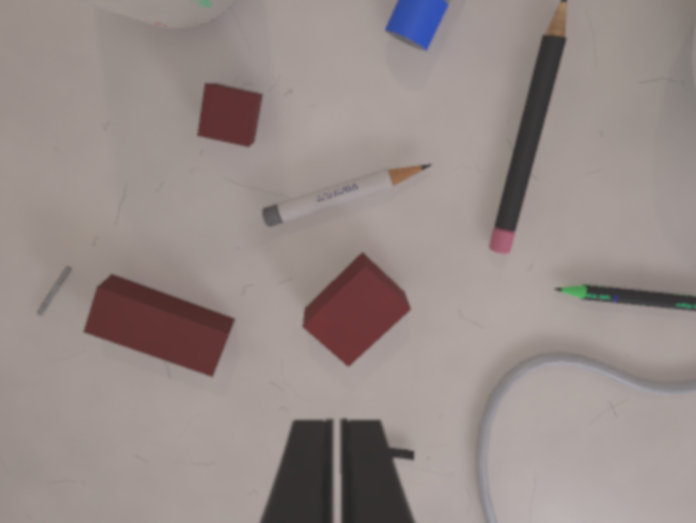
In terms of distance to the camera, between point (74, 82) and the bolt at (403, 454) the larger belongs to the bolt at (403, 454).
From where the picture was taken, point (584, 420) is about 32 cm away.
The camera's distance to point (2, 45) comes out to 25 cm.
